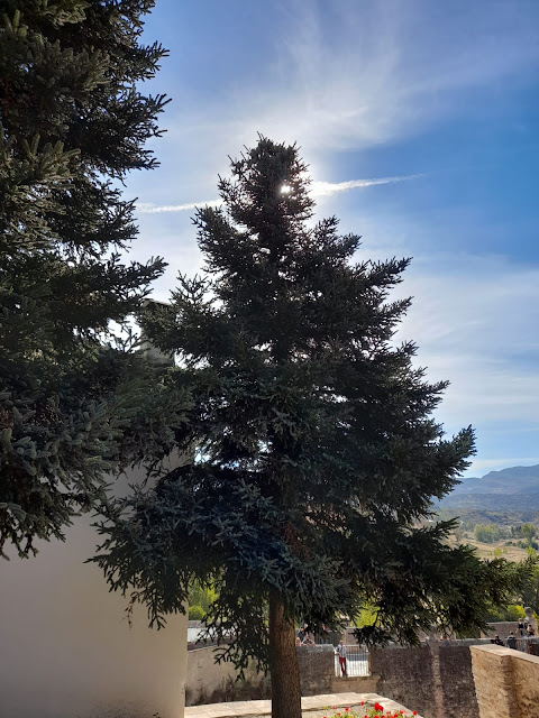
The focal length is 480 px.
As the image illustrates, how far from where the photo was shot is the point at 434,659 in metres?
18.3

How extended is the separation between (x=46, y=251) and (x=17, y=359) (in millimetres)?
1782

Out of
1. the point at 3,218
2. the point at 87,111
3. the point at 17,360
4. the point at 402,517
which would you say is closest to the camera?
the point at 3,218

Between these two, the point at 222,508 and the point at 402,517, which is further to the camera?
the point at 402,517

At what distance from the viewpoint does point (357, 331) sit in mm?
8562

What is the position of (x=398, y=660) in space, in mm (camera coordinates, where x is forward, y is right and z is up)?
(17734, 4724, -11077)

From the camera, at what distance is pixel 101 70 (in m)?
4.33

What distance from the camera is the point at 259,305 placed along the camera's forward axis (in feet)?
28.0

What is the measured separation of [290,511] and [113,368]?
3.21m

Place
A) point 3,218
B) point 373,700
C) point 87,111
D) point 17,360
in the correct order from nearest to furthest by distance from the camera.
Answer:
point 3,218 → point 17,360 → point 87,111 → point 373,700

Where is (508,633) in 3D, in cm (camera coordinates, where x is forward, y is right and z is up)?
(2673, 1322, -1521)

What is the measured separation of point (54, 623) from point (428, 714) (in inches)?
638

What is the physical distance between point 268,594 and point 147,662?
10.5 ft

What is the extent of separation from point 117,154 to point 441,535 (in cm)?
729

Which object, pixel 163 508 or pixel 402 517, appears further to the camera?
pixel 402 517

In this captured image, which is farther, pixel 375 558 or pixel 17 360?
pixel 375 558

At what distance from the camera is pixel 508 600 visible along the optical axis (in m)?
7.43

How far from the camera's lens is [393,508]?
7969 millimetres

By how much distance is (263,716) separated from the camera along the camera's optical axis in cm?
958

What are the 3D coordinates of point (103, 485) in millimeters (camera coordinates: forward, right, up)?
(4090, -1403, -1070)

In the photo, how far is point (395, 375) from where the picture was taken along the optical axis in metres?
8.67

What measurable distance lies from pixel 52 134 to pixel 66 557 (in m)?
6.40

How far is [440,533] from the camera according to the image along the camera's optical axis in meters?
7.41
